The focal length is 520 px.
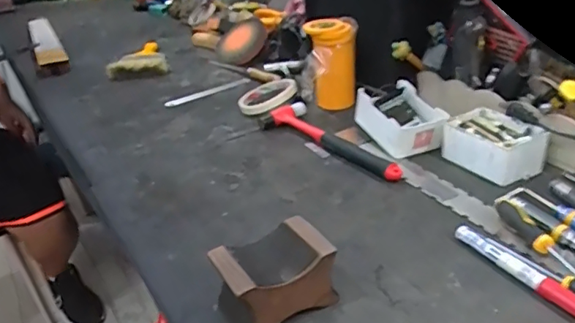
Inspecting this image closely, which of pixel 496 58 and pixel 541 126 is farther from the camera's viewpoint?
pixel 496 58

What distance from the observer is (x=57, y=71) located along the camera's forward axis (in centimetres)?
105.9

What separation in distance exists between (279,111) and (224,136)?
0.093m

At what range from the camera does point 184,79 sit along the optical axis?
963 mm

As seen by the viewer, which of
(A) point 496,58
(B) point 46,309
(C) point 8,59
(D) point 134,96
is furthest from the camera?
(B) point 46,309

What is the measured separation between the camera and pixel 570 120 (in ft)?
1.932

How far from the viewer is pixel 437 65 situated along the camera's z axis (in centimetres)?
70.9

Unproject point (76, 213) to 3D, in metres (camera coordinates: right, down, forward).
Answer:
(-0.755, 0.187, 1.857)

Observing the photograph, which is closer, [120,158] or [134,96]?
[120,158]

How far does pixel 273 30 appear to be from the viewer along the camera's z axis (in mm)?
1008

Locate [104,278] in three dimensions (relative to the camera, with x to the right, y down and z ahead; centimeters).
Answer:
(-54.2, 34.5, 153.4)

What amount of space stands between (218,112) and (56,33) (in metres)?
0.564

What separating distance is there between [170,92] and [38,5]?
88.6 cm

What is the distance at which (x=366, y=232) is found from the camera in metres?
0.543

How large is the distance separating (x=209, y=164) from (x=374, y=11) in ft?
1.241

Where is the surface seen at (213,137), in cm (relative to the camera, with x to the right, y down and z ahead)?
(-10.7, -3.5, 75.7)

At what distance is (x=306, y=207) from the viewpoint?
0.584 m

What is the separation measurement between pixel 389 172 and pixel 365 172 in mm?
46

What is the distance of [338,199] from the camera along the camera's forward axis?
59.8 cm

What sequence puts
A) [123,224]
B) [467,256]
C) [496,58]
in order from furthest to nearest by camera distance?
[496,58]
[123,224]
[467,256]

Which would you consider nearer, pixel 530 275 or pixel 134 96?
pixel 530 275

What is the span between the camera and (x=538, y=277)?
446mm

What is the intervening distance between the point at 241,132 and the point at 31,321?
1.166 metres
